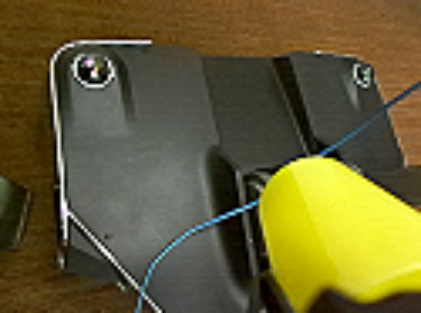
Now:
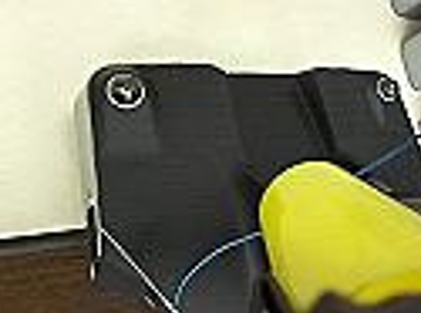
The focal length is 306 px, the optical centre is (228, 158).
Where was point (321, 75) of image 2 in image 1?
[298, 61]
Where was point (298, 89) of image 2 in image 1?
[274, 72]
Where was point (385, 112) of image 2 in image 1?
[361, 99]
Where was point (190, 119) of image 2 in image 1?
[162, 100]
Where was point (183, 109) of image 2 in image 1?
[155, 89]
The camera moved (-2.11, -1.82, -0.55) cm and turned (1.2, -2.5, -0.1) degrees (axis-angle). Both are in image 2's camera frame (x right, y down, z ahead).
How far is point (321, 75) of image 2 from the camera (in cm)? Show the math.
In image 1: (298, 61)
Lens distortion: small
With the camera's turn undone = (298, 61) rotated by (-1.2, 2.5, 0.1) degrees = (312, 67)
Parallax in x = 312 − 321 = -9 px, too small to triangulate
Estimated depth ≈ 62.0 cm
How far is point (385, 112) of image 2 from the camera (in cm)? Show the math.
In image 1: (361, 99)
Lens distortion: small
With the camera's turn undone = (361, 99) rotated by (-1.2, 2.5, 0.1) degrees = (377, 105)
Parallax in x = 377 − 385 = -8 px, too small to triangulate
Estimated depth ≈ 65.2 cm
